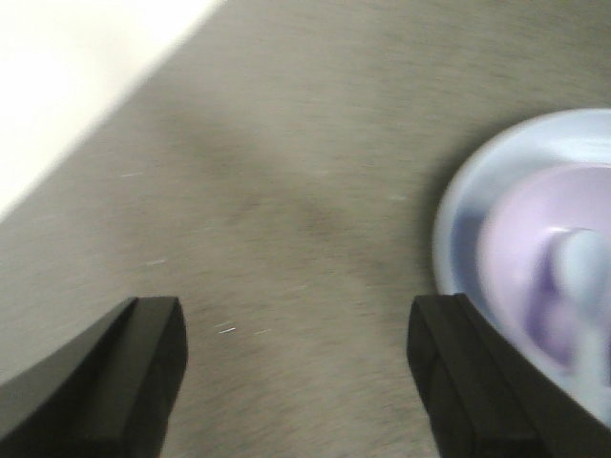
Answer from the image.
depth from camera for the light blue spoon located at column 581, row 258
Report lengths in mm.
332

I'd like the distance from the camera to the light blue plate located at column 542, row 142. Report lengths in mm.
355

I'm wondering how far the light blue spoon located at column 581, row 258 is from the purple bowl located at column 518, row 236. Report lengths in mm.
44

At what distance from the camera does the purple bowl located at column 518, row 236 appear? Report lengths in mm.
339

